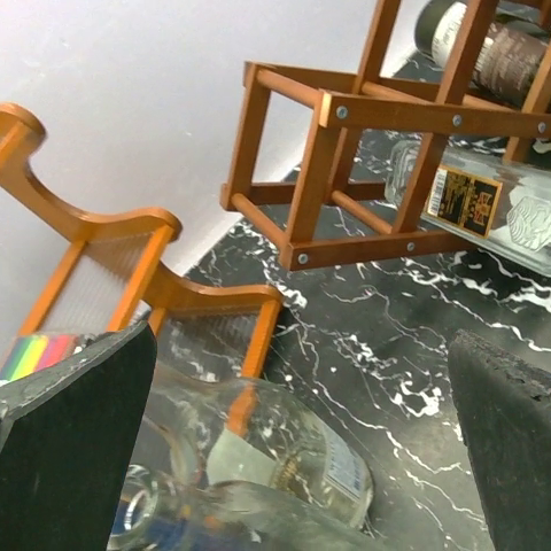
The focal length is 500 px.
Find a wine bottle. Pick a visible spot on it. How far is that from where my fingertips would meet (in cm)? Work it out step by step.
Where the fingertips would meet: at (297, 339), depth ≈ 14.9 cm
Wine bottle: at (549, 218), depth ≈ 32.9 cm
Ahead = object depth − fingertip depth = 32.9 − 14.9 = 18.0 cm
Right of the fingertips ≈ 16.5 cm
Down from the fingertips ≈ -5.9 cm
Distance = √(ahead² + right² + down²) = √(18.0² + 16.5² + (-5.9)²) = 25.1 cm
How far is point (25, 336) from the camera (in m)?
0.440
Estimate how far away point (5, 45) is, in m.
0.493
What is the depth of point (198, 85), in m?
0.612
